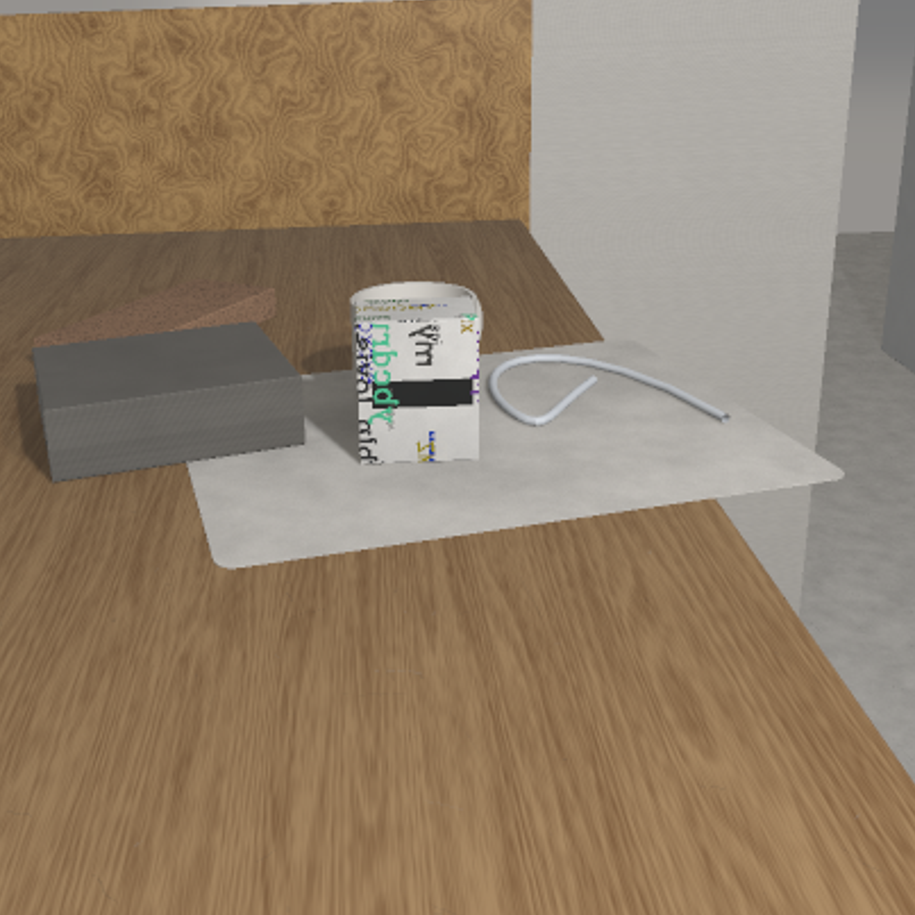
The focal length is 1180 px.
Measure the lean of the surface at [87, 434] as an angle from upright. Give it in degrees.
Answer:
0°
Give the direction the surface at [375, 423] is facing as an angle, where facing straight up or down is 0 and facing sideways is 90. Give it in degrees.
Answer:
90°
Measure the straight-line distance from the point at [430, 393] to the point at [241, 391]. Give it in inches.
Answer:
4.7 inches
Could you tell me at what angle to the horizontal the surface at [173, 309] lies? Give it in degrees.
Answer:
0°
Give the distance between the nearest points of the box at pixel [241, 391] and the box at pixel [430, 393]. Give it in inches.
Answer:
1.4 inches
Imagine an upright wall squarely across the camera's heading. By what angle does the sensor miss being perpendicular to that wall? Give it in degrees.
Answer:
67°
